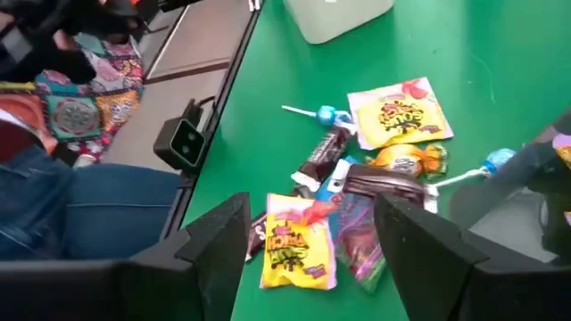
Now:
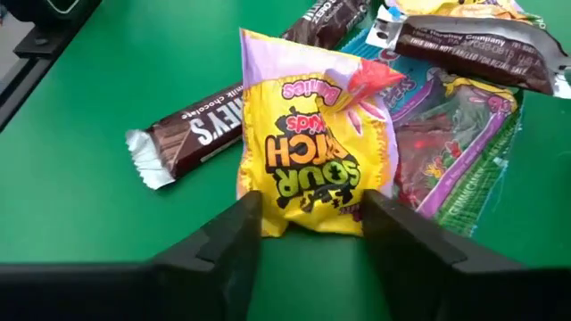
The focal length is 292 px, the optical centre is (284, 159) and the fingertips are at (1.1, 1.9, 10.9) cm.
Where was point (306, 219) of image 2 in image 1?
[290, 276]
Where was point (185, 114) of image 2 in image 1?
[253, 223]
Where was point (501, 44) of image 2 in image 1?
[393, 187]
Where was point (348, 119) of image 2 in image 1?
[310, 228]
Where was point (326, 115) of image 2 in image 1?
[297, 227]
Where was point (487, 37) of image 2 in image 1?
[384, 184]
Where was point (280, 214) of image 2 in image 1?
[273, 273]
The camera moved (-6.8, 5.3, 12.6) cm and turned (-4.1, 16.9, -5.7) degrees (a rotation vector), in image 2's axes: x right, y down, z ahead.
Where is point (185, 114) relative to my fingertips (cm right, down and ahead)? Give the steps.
In image 1: (253, 223)
Lens distortion: small
Corrected for the turn = (253, 223) rotated by (4.1, -16.9, 5.7) degrees = (156, 198)
Parallax in y = 198 − 114 = 84 px
Pixels from centre = 198 − 159 = 39 px
Depth = (focal length × move down − pixels from centre × move ahead) ÷ parallax = (292 × 5.3 − 39 × 12.6) ÷ 84 = (1547.6 − 491.4) ÷ 84 = 1056.2 ÷ 84 = 12.6 cm
Right of the camera = (x − centre x) × depth ÷ focal length = (185 − 284) × 12.6 ÷ 292 = -4.3 cm
Down from the camera = (y − centre y) × depth ÷ focal length = (114 − 159) × 12.6 ÷ 292 = -1.9 cm
From the fingertips = (right, down, depth) − fingertips = (-4.3, -1.9, 12.6) − (1.1, 1.9, 10.9) = (-5.4, -3.8, 1.7) cm
Would closing now pinch that exact spot? no
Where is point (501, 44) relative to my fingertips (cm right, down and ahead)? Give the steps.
In image 1: (393, 187)
Lens distortion: small
Corrected for the turn = (393, 187) rotated by (4.1, -16.9, 5.7) degrees = (300, 171)
Parallax in x = 300 − 501 = -201 px
Pixels from centre = 300 − 284 = 16 px
Depth = (focal length × move right − pixels from centre × move ahead) ÷ parallax = (292 × (-6.8) − 16 × 12.6) ÷ (-201) = (-1985.6 − 201.6) ÷ (-201) = -2187.2 ÷ (-201) = 10.9 cm
Right of the camera ≈ 8.3 cm
Down from the camera ≈ -4.4 cm
From the fingertips = (right, down, depth) − fingertips = (8.3, -4.4, 10.9) − (1.1, 1.9, 10.9) = (7.2, -6.3, 0.0) cm
Would closing now pinch that exact spot? no
